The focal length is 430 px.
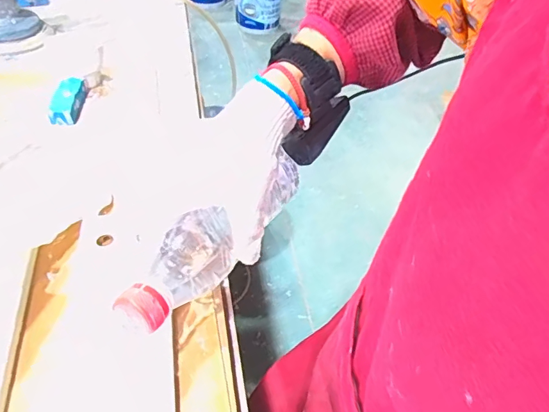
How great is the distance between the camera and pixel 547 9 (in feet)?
0.459

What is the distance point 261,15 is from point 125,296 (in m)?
2.551

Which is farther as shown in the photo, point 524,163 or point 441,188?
point 441,188

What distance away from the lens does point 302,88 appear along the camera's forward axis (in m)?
0.326

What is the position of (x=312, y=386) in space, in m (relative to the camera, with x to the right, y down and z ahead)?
(0.036, 0.166, 0.392)

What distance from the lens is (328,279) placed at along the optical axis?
4.577 feet

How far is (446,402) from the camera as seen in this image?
0.549ft

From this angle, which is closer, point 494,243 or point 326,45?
point 494,243

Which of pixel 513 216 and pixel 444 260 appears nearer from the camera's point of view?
pixel 513 216

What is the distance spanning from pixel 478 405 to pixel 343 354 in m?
0.169

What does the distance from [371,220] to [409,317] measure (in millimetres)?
1389

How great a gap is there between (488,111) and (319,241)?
1.298 m

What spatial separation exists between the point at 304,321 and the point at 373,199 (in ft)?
1.734

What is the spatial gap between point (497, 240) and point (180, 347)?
0.818ft

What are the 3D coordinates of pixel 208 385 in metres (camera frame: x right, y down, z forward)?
(-0.047, 0.128, 0.306)

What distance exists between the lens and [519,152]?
0.134 meters

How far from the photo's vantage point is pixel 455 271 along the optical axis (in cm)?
15.8

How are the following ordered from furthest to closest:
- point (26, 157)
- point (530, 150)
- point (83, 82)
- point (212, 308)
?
1. point (83, 82)
2. point (26, 157)
3. point (212, 308)
4. point (530, 150)

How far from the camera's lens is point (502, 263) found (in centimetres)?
13.6

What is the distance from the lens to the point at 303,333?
1.269 m

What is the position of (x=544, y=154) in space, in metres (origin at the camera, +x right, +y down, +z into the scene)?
(0.080, -0.015, 0.127)

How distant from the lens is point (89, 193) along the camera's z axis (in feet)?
1.388

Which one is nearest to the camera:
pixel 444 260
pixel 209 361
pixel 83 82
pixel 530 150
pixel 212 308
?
pixel 530 150
